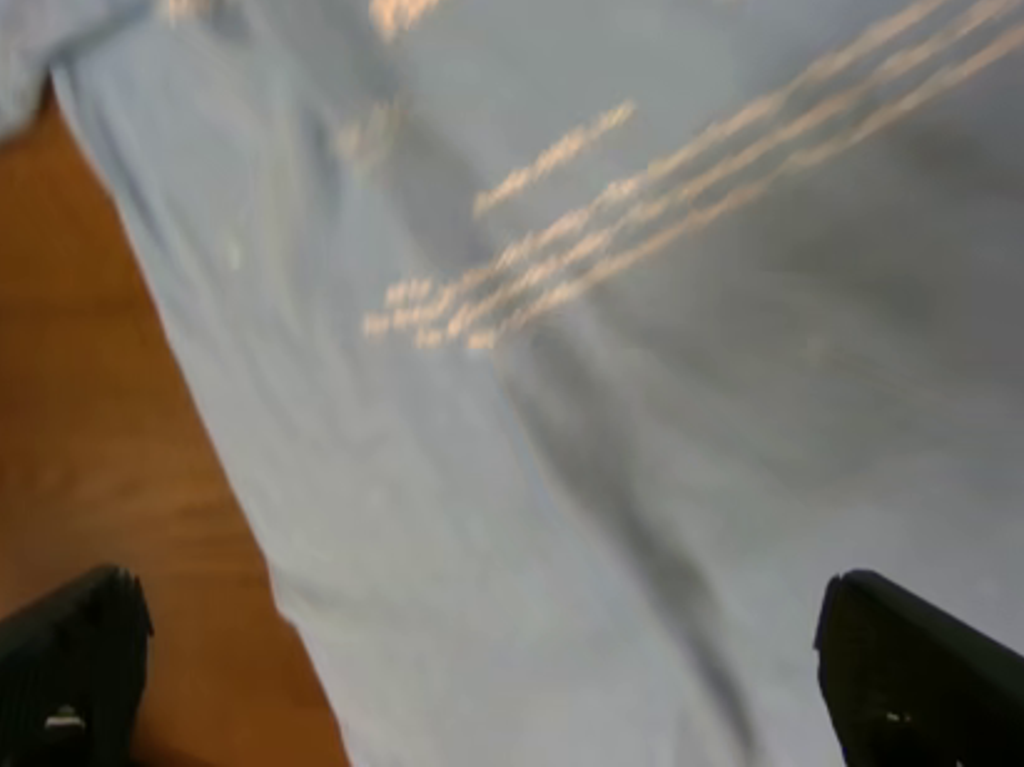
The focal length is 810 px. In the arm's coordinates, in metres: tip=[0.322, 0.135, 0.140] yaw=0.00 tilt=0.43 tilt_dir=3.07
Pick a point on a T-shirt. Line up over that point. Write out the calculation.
T-shirt: pixel (701, 202)
Spot straight below the gripper: (714, 249)
Offset right in the image ≈ -0.005 m
Offset up in the image ≈ 0.012 m
Image right, in the arm's axes = (cos(yaw), sin(yaw)) = (cos(0.00), sin(0.00)) = (1.000, 0.000)
Image up, in the arm's axes = (-sin(yaw), cos(yaw)) = (0.000, 1.000)
Move = offset right × image right + offset up × image up = -0.005 × (1.000, 0.000) + 0.012 × (0.000, 1.000) = (-0.005, 0.012) m
Goal = tip + move = (0.322, 0.135) + (-0.005, 0.012) = (0.317, 0.147) m
Length of the move = √((-0.005)² + 0.012²) = 0.013 m
Lined up before moving (within 0.02 m)? 0.013 < 0.02, so yes
